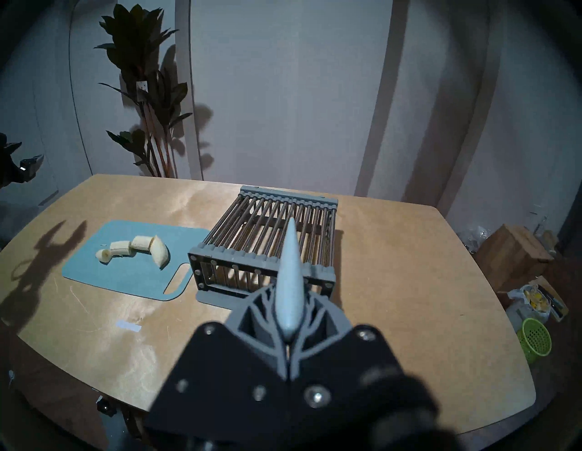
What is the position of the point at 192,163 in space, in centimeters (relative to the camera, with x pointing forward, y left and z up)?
(172.6, 76.4, 50.2)

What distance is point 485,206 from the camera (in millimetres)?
1581

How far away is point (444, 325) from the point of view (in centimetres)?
33.3

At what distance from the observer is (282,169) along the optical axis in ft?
5.950

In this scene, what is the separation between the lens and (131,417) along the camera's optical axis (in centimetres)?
64.0

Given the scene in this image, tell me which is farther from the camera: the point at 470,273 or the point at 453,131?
the point at 453,131

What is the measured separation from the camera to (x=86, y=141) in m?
1.806

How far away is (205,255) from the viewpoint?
0.310 m

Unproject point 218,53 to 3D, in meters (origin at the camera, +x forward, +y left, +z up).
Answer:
(1.373, 0.480, 1.194)

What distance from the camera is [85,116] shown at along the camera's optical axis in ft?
5.452

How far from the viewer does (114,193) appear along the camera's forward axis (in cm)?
60.7

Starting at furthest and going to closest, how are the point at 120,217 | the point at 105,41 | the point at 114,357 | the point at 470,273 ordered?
the point at 105,41 → the point at 120,217 → the point at 470,273 → the point at 114,357

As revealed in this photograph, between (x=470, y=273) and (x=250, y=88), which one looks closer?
(x=470, y=273)

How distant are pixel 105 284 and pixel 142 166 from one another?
1.732 meters

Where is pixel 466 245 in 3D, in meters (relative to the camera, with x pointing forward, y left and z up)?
(1.665, -1.480, -0.165)

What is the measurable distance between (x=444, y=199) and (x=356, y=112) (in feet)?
3.507

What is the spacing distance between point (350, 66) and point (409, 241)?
4.009ft

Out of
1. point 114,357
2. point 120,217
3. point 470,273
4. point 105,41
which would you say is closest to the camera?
point 114,357

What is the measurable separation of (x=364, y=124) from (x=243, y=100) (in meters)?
0.872

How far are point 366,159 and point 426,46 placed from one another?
0.889 m

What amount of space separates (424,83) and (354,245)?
1.560 meters

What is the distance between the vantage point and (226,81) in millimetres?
1481
